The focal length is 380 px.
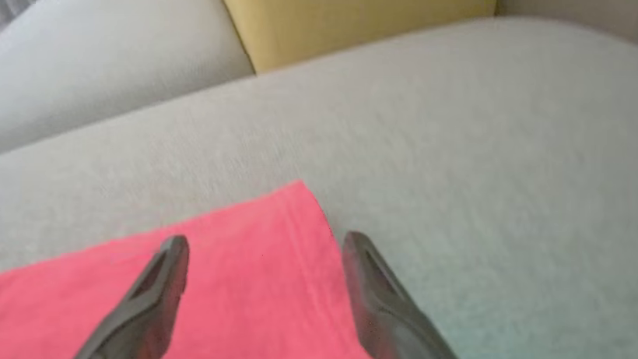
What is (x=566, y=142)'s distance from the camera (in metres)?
0.225

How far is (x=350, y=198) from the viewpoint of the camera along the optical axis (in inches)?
8.03

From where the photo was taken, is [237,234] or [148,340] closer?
[148,340]

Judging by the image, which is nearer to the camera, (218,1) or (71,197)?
(71,197)

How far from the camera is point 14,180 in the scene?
268 millimetres

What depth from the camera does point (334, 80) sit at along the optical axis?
1.056ft

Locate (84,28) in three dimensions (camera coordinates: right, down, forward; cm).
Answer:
(-40.3, -26.3, 63.0)

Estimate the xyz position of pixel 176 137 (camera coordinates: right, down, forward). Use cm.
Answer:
(-10.7, -3.2, 28.0)

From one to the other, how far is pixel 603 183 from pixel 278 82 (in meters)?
0.237

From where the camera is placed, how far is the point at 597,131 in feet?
0.752

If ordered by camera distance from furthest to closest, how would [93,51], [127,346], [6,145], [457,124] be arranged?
1. [93,51]
2. [6,145]
3. [457,124]
4. [127,346]

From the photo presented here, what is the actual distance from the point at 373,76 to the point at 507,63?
9.5 cm

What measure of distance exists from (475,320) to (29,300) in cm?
18.3

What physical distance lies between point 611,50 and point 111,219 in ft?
1.198

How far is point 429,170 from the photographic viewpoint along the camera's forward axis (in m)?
0.216

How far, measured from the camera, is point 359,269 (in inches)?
3.81

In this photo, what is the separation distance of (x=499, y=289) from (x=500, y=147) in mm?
94

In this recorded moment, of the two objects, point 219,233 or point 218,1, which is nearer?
point 219,233

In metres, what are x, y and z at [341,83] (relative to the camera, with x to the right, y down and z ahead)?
(0.016, -0.074, 0.314)

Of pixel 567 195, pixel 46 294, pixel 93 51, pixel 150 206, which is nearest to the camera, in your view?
pixel 46 294

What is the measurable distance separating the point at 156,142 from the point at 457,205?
210 mm

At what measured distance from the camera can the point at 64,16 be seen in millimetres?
720

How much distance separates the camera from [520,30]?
0.368 metres
